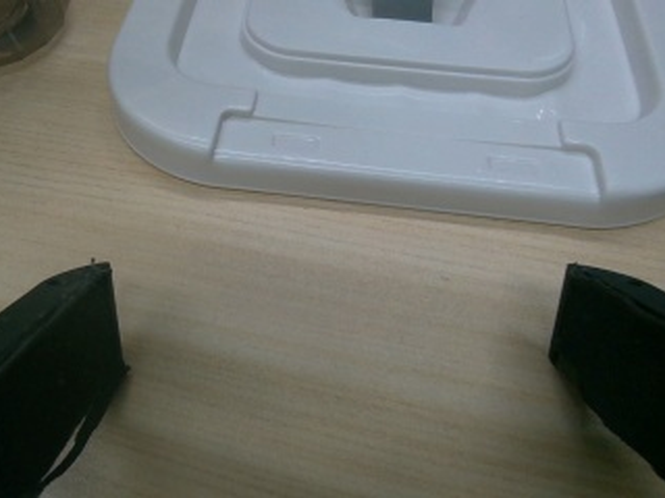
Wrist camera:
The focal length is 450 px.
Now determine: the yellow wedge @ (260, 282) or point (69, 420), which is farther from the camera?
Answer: yellow wedge not found
